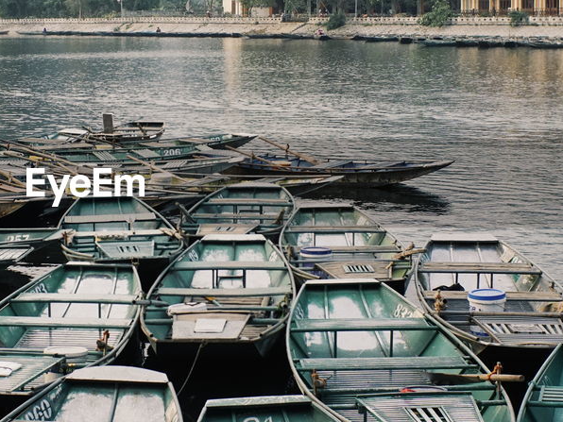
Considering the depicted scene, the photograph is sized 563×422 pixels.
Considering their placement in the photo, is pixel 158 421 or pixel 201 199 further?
pixel 201 199

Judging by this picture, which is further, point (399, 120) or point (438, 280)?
point (399, 120)

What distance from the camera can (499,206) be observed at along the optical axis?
2981 cm

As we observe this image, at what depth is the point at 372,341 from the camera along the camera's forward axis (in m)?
15.0

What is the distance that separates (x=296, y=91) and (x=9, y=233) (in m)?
45.4

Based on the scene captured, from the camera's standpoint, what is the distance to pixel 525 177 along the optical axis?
3430cm

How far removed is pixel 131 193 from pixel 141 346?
7819 mm

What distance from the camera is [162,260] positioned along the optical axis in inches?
758

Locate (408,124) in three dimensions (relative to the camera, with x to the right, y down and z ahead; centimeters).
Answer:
(589, -407, 4834)

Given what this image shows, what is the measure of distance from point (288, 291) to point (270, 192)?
8.25 m

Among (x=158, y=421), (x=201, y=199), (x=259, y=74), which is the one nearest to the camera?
(x=158, y=421)

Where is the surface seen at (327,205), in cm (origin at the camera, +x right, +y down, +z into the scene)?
(99, -13, 2264)

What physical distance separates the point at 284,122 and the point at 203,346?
35.9 metres

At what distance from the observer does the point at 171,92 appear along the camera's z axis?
213ft

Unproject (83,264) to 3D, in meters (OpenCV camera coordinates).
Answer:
(-3.43, 0.94, 17.48)

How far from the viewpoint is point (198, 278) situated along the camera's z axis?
1825 cm

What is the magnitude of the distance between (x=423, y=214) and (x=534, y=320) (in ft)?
43.0

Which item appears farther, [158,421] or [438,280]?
[438,280]

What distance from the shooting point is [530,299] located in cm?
1630

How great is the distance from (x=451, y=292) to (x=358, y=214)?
569 centimetres

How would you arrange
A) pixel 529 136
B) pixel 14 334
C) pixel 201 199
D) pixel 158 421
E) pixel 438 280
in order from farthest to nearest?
pixel 529 136 → pixel 201 199 → pixel 438 280 → pixel 14 334 → pixel 158 421

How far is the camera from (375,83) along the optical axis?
225 ft

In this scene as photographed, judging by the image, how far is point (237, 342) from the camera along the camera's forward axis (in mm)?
14199
